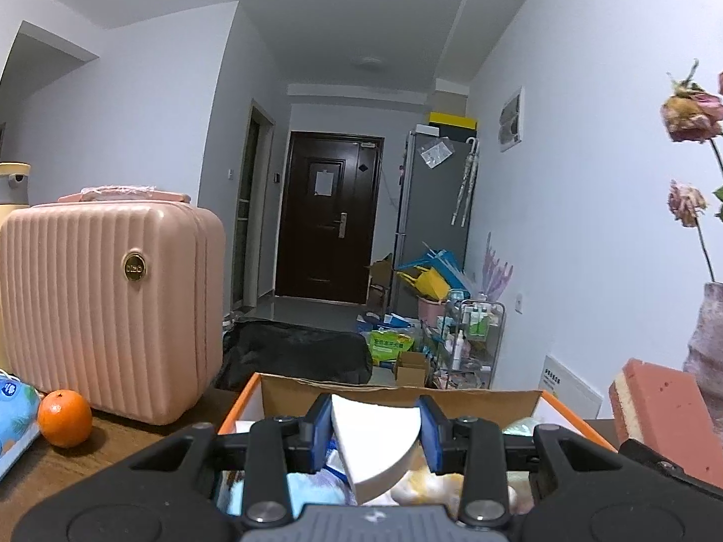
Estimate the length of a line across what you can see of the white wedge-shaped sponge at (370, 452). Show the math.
True size ≈ 2.6 cm
Edges: (336, 447), (412, 459)
Size in pixels = √((412 - 336)² + (459 - 447)²) = 77 px
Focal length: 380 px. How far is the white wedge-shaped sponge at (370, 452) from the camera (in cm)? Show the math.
Depth = focal length · true size / size in pixels = 380 · 2.6 / 77 = 12.8 cm
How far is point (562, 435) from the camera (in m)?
0.089
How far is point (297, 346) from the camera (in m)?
1.163
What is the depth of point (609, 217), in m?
1.013
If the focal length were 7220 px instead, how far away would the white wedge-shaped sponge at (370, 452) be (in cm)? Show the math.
Depth = focal length · true size / size in pixels = 7220 · 2.6 / 77 = 243.8 cm
